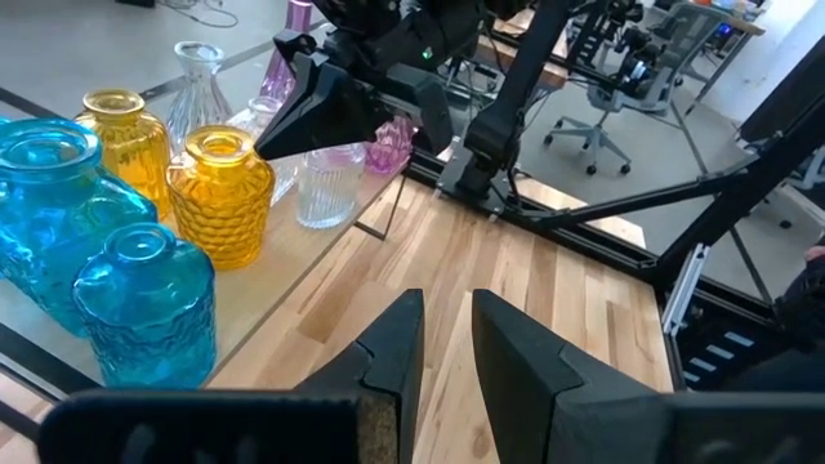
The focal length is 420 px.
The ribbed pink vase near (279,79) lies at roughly 458 mm from the camera.
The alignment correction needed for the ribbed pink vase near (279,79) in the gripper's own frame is 161 mm left and 61 mm up.
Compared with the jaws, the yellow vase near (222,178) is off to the left.
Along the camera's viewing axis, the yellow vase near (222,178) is 276 mm out.
